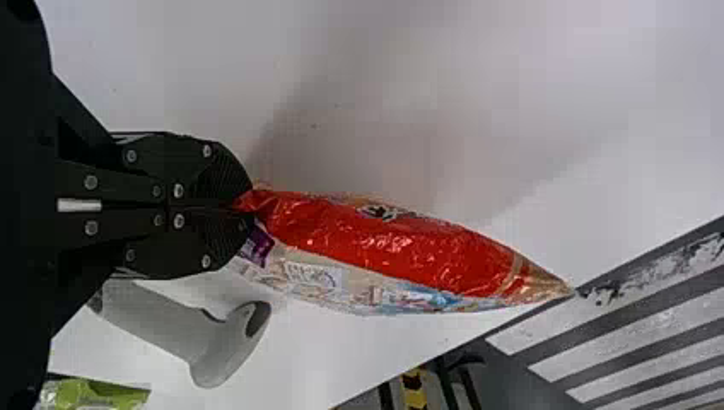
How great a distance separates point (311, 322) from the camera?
1.443 ft

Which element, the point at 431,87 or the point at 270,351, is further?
the point at 270,351

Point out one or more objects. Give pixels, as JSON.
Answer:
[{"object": "bag", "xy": [376, 248]}, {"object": "green packet", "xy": [94, 393]}]

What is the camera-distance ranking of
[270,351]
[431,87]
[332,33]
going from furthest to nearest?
[270,351] → [431,87] → [332,33]

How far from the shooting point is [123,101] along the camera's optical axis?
0.770ft

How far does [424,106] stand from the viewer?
269 millimetres

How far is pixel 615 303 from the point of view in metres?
2.231

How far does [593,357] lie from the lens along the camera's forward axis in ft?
9.271

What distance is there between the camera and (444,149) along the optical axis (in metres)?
0.298

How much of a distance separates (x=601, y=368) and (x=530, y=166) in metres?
3.522

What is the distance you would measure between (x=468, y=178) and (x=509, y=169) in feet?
0.119

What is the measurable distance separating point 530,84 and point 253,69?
0.634ft

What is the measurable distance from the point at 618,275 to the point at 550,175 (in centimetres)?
211.0

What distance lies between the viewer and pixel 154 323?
0.328 meters

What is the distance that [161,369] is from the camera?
470mm

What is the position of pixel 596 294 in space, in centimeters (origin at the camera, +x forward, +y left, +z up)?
(211.5, -131.5, -52.5)

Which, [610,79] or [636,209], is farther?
[636,209]

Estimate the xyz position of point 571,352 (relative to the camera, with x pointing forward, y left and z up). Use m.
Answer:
(2.686, -1.484, -1.091)
